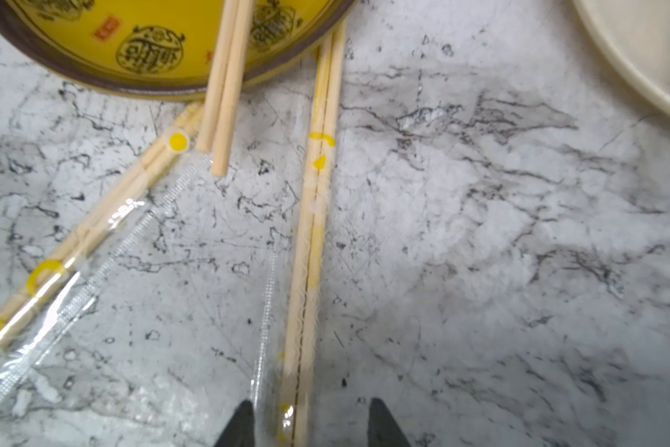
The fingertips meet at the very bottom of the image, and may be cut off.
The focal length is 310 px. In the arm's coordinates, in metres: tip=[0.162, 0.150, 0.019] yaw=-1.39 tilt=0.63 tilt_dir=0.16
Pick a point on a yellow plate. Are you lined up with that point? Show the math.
Yellow plate: pixel (123, 30)
Where the gripper would land, going straight down: (313, 408)
Offset right in the picture ≈ -0.073 m
Offset up in the picture ≈ 0.126 m
Picture right, in the arm's axes = (cos(yaw), sin(yaw)) = (cos(-1.39), sin(-1.39)) = (0.180, -0.984)
Picture up, in the arm's axes = (-sin(yaw), cos(yaw)) = (0.984, 0.180)
Move = offset right × picture right + offset up × picture up = -0.073 × (0.180, -0.984) + 0.126 × (0.984, 0.180) = (0.111, 0.095) m
Goal = tip + move = (0.162, 0.150) + (0.111, 0.095) = (0.273, 0.245) m
Distance to move = √(0.111² + 0.095²) = 0.146 m
Lined up (within 0.02 m)? 0.146 ≥ 0.02, so no
